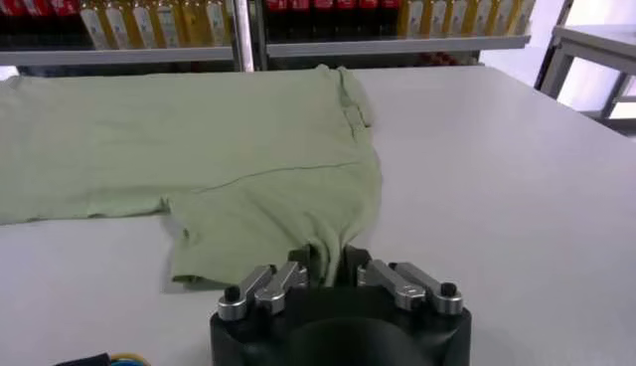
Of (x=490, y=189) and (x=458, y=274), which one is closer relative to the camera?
(x=458, y=274)

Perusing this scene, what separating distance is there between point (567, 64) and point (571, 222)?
979mm

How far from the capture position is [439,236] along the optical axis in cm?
25.0

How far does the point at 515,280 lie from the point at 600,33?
3.269ft

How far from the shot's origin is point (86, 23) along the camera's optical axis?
3.125 feet

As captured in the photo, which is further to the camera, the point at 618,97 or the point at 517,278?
the point at 618,97

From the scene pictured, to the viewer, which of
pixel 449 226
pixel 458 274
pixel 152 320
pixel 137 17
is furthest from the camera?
pixel 137 17

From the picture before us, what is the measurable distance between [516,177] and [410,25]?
0.891m

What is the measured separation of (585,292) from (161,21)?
1150 millimetres

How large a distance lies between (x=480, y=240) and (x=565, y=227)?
7.4 cm

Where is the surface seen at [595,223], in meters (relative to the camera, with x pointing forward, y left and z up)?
(0.260, -0.218, -0.029)

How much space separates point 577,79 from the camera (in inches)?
77.95

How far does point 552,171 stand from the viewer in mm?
315

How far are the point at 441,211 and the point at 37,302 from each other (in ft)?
0.952

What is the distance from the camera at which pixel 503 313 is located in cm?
20.0

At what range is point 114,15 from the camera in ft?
3.129

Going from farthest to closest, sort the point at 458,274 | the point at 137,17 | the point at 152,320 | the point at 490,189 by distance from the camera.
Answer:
the point at 137,17
the point at 490,189
the point at 458,274
the point at 152,320

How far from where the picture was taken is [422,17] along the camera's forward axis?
1035 millimetres

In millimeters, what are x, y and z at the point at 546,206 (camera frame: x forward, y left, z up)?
(276, -189, -16)

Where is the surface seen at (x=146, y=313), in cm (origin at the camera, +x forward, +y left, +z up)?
(20.0, 10.7, -7.7)

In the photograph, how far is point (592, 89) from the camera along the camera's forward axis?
203.2cm

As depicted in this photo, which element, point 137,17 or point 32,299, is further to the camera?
point 137,17

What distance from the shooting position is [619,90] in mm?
2023
